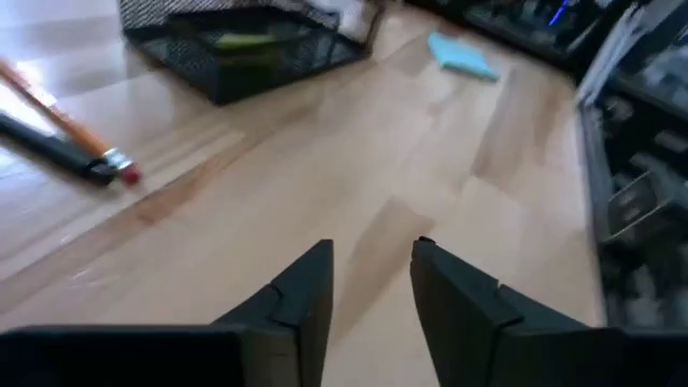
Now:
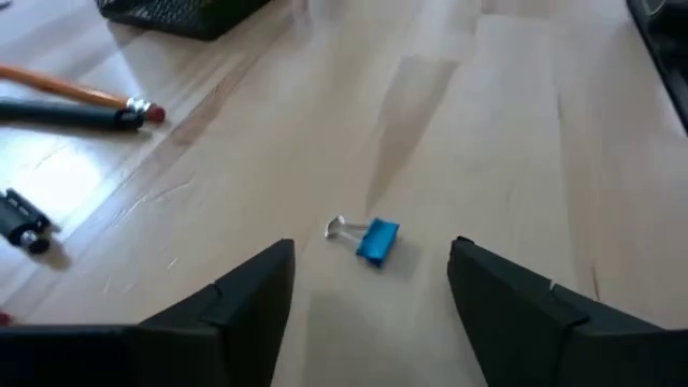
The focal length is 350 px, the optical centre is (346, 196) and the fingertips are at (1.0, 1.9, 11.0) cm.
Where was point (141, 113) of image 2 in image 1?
[113, 171]
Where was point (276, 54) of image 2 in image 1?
[276, 144]
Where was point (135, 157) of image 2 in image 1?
[90, 218]
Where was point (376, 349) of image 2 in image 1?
out of view
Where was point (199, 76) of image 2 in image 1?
[193, 142]
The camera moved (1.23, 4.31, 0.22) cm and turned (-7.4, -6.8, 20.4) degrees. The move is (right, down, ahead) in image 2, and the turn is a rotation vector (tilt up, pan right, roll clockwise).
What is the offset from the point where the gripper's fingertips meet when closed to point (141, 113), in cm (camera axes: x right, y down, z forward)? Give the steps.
Match in image 1: (113, 171)
Lens distortion: small
With the camera's turn undone = (113, 171) rotated by (7.4, 6.8, -20.4) degrees = (165, 200)
Disparity in y = 200 − 113 = 87 px
Pixels from centre = 200 − 196 = 4 px
Depth = (focal length × move down − pixels from centre × move ahead) / disparity = (350 × 4.31 − 4 × 0.22) / 87 = (1508.5 − 0.88) / 87 = 1507.62 / 87 = 17.3 cm
Right of the camera = (x − centre x) × depth / focal length = (141 − 346) × 17.3 / 350 = -10.1 cm
Down from the camera = (y − centre y) × depth / focal length = (113 − 196) × 17.3 / 350 = -4.1 cm
Offset = (right, down, depth) − fingertips = (-10.1, -4.1, 17.3) − (1.0, 1.9, 11.0) = (-11.1, -6.0, 6.3) cm
If I closed now, would that point be between the fingertips? no
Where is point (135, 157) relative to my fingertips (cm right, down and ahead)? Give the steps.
Match in image 1: (90, 218)
Lens distortion: small
With the camera's turn undone = (90, 218) rotated by (7.4, 6.8, -20.4) degrees = (165, 247)
Disparity in y = 247 − 157 = 90 px
Pixels from centre = 247 − 196 = 51 px
Depth = (focal length × move down − pixels from centre × move ahead) / disparity = (350 × 4.31 − 51 × 0.22) / 90 = (1508.5 − 11.22) / 90 = 1497.28 / 90 = 16.6 cm
Right of the camera = (x − centre x) × depth / focal length = (135 − 346) × 16.6 / 350 = -10.0 cm
Down from the camera = (y − centre y) × depth / focal length = (157 − 196) × 16.6 / 350 = -1.8 cm
Offset = (right, down, depth) − fingertips = (-10.0, -1.8, 16.6) − (1.0, 1.9, 11.0) = (-11.0, -3.7, 5.6) cm
If I closed now, would that point be between the fingertips? no
